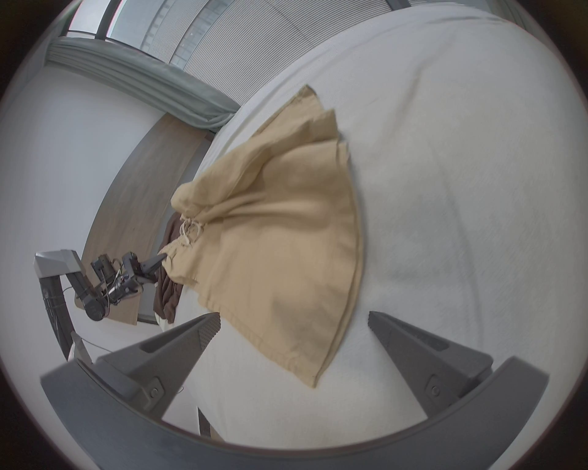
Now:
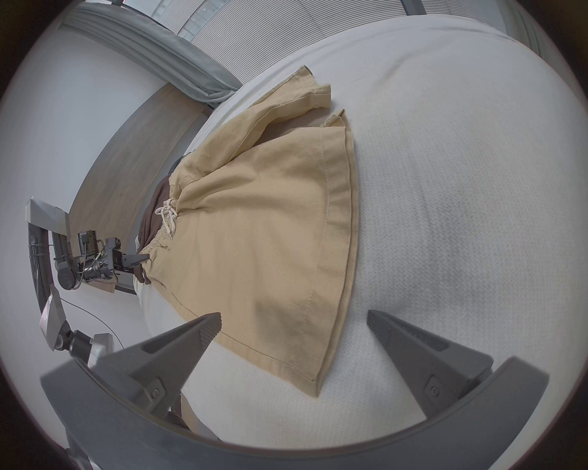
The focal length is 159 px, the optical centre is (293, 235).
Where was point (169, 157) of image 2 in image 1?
[177, 187]
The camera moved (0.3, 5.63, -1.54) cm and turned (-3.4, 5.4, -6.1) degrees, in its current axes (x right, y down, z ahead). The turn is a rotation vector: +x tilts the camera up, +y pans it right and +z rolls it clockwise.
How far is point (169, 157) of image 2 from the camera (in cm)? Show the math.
In image 1: (177, 187)
Lens distortion: too large to triangulate
Depth by eye ≈ 80.0 cm
